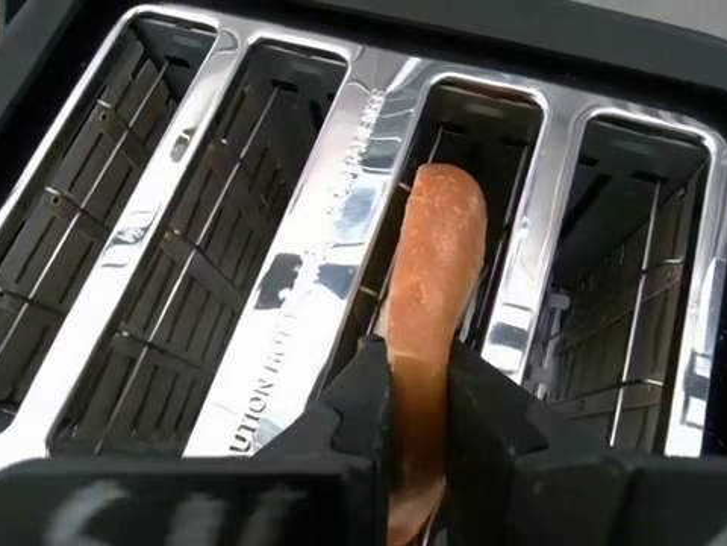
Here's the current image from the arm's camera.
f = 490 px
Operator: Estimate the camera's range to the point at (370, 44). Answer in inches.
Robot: 5.6 inches
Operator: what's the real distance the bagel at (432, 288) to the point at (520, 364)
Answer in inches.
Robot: 1.3 inches
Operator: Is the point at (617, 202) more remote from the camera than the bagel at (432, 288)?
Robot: yes
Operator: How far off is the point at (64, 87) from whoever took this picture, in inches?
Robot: 5.8 inches
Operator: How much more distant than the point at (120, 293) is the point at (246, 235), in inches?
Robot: 1.8 inches
